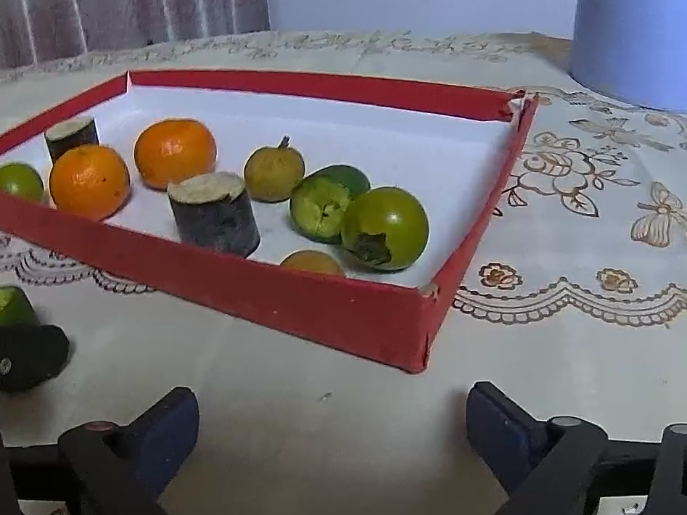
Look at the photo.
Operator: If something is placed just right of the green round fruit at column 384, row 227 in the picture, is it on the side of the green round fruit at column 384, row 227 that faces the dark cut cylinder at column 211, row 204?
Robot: no
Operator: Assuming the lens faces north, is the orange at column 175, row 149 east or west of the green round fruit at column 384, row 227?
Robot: west
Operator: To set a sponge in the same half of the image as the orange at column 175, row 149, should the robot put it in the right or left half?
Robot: left
